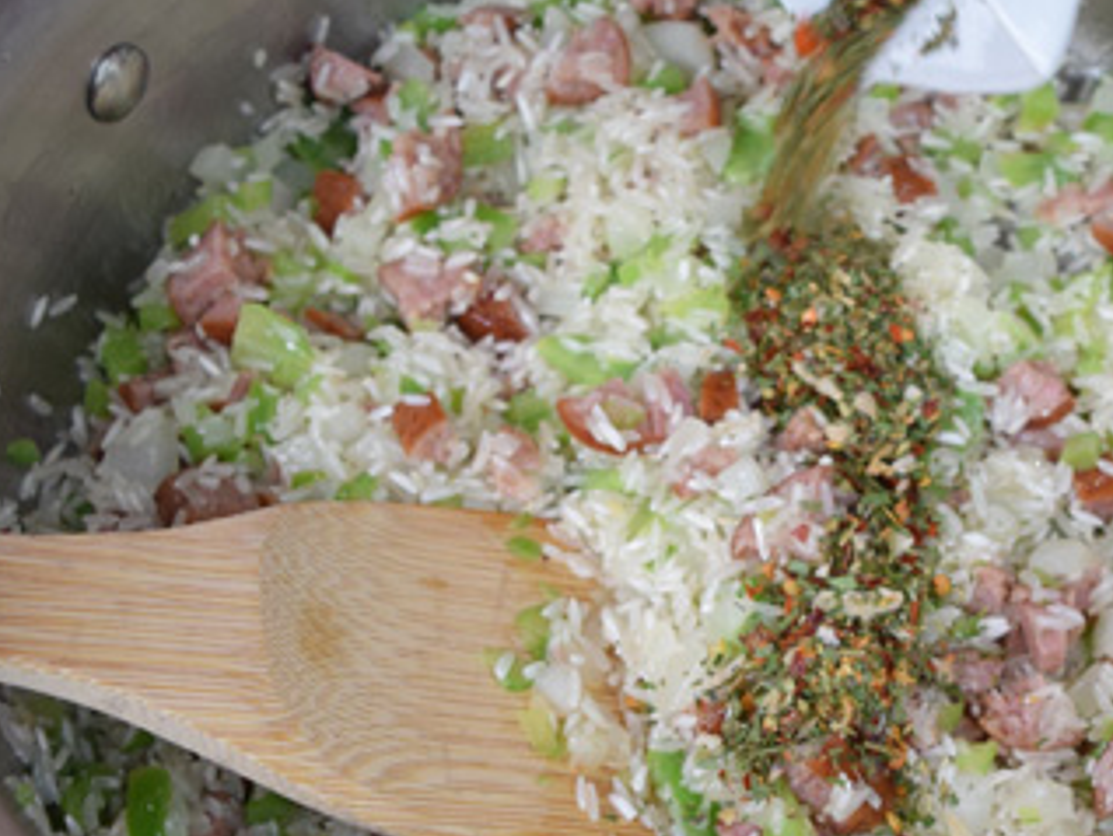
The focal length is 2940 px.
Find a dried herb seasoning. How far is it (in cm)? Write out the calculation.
Pixel: (873, 529)
Edge pixels: (845, 222), (873, 816)
Size in the image = √((873 − 845)² + (816 − 222)²) = 595 px
Real size ≈ 10.2 cm
Distance from the camera = focal length × real size / size in the image = 2940 × 10.2 / 595 = 50.4 cm
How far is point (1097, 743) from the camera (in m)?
0.492
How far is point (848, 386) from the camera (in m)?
0.516
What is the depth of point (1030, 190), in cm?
55.9
